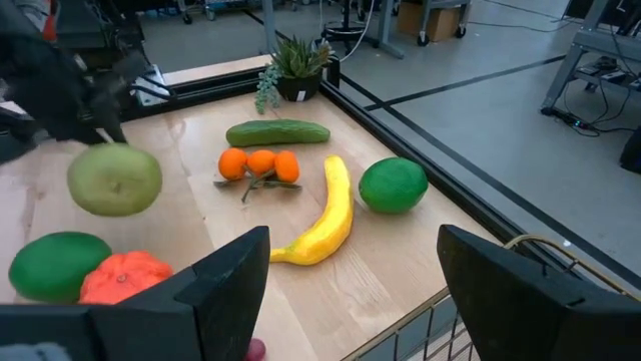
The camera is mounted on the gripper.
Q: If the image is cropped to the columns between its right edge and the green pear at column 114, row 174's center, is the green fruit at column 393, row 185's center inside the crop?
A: yes
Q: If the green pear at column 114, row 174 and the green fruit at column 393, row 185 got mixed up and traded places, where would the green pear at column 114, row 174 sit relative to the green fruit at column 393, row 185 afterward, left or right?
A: right
